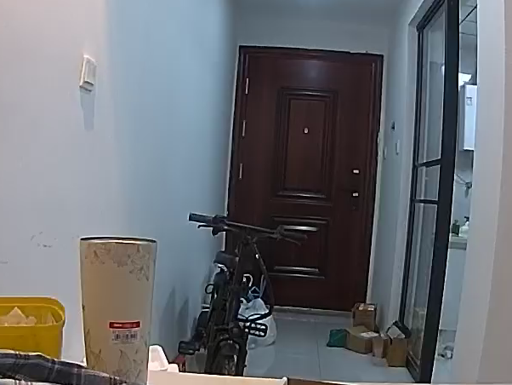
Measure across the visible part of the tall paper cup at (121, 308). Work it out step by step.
Physical size ≈ 7.5 cm
Edge pixels: (80, 306), (152, 311)
Size in the image = √((152 - 80)² + (311 - 306)²) = 72 px
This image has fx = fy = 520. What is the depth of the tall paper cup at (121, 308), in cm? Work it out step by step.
Distance = focal length · physical size / size in the image = 520 · 7.5 / 72 = 54.2 cm
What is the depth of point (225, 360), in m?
2.046
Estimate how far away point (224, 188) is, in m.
4.116
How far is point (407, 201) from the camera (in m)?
3.345
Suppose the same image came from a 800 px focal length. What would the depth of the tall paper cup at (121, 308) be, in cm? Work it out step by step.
Distance = focal length · physical size / size in the image = 800 · 7.5 / 72 = 83.3 cm
